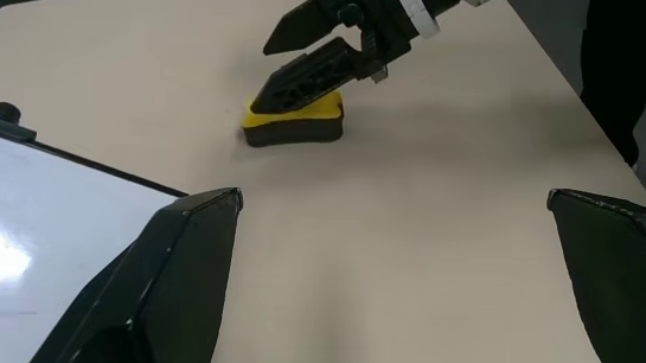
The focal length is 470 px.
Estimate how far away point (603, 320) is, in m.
0.08
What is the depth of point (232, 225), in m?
0.10
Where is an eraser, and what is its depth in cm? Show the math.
Location: (294, 121)
Opposite edges: (244, 136), (342, 114)
Size in pixels = √((342 − 244)² + (136 − 114)²) = 100 px
Physical size ≈ 7.2 cm
Distance from the camera = focal length × physical size ÷ size in pixels = 470 × 7.2 ÷ 100 = 33.8 cm
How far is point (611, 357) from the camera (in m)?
0.08
